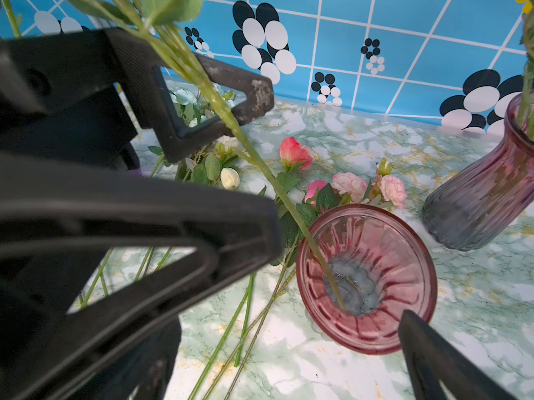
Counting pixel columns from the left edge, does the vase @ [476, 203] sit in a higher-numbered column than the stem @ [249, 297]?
yes

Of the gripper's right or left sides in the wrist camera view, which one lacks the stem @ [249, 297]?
right

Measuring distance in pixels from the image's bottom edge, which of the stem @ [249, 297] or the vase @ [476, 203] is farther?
the vase

